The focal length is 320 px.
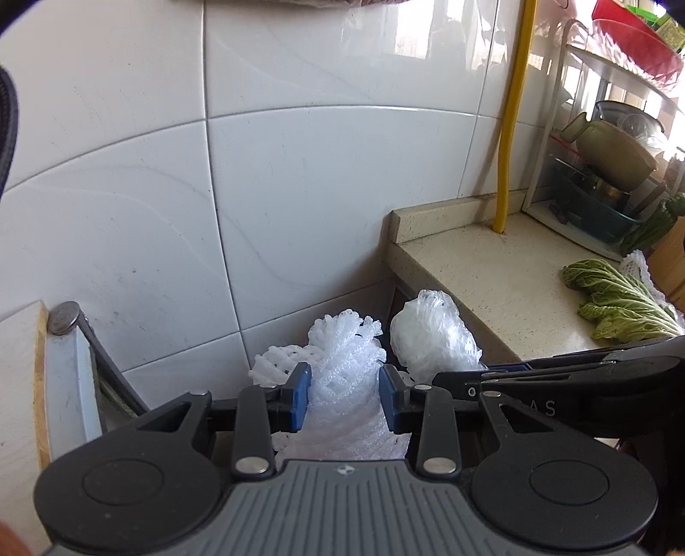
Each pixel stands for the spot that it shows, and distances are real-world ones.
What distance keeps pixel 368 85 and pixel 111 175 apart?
23.6cm

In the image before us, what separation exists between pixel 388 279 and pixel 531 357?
236mm

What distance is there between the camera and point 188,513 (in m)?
0.042

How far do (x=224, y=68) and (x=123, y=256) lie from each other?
17.7 cm

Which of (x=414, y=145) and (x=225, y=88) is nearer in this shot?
(x=225, y=88)

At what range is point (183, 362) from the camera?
345mm

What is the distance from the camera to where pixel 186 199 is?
237 millimetres

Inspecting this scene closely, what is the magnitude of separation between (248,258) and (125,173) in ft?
0.494

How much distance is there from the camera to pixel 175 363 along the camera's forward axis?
1.113 ft

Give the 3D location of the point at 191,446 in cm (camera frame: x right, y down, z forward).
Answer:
(-3.5, 3.5, 6.1)

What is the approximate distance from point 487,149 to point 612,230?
31.1 centimetres

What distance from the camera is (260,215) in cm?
28.7

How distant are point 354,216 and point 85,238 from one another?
27.4 cm

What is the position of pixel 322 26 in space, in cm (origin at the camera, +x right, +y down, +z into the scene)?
(-1.9, -21.8, 19.2)

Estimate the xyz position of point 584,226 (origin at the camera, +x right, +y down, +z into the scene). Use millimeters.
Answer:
(453, -130, 470)

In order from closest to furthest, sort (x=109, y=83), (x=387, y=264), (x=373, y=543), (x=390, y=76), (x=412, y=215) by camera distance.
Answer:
(x=373, y=543), (x=109, y=83), (x=390, y=76), (x=412, y=215), (x=387, y=264)

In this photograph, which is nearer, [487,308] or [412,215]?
[487,308]

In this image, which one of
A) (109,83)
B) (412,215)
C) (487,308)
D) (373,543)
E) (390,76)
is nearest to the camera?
(373,543)

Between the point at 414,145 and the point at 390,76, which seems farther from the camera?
the point at 414,145

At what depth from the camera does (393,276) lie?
0.458 meters

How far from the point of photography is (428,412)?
83 millimetres

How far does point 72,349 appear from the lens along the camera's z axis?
0.602 ft

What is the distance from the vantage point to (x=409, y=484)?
0.177 ft
